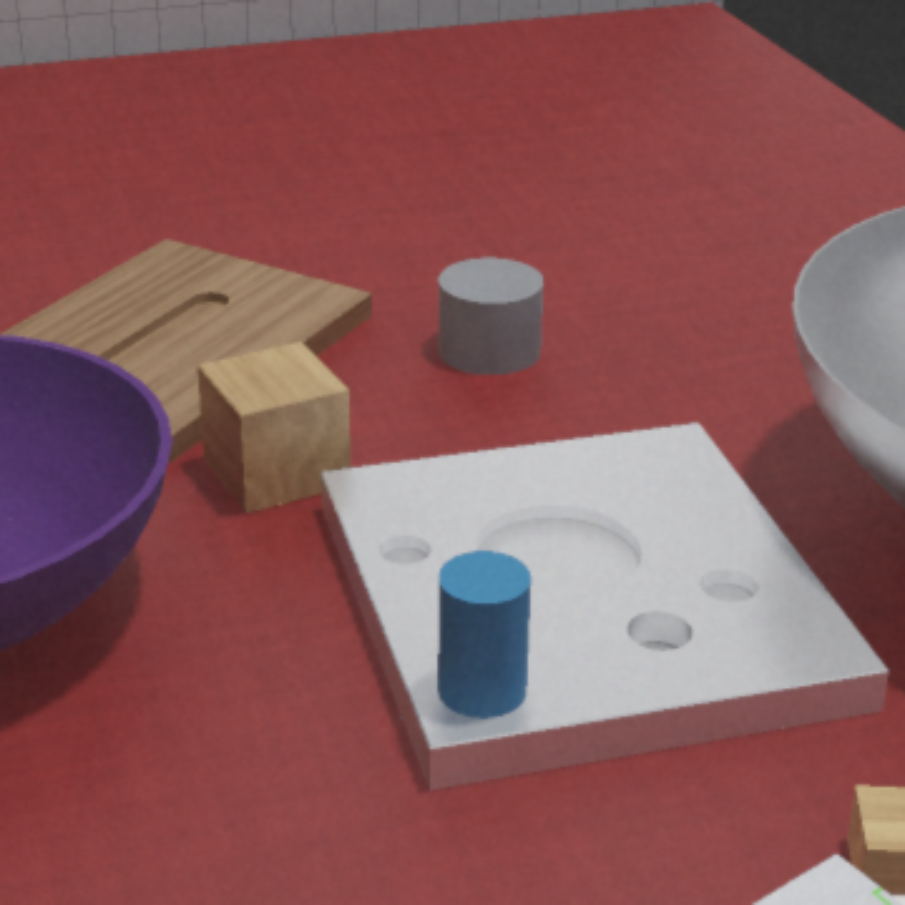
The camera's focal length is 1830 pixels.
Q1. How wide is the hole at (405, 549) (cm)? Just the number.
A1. 1.4

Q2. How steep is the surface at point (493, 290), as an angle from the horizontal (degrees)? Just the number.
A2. 1

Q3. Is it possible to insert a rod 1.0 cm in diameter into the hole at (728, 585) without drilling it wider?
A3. Yes

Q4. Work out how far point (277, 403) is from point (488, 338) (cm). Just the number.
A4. 10.6

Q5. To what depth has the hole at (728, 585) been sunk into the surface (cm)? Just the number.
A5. 0.5

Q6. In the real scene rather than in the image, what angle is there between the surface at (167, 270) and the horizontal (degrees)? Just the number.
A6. 0

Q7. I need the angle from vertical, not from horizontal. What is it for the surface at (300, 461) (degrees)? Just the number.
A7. 0

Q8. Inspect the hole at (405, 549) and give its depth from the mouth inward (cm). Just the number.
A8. 0.4

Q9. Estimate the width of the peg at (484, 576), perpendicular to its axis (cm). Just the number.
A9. 2.2

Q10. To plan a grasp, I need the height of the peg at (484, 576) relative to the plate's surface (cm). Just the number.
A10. 3.4

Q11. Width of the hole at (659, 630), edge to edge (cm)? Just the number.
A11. 1.7

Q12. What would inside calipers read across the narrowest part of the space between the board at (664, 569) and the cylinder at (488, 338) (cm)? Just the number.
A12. 6.8

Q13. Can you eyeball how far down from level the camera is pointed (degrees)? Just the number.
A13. 31

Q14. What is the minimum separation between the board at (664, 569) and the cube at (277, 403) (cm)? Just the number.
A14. 0.7

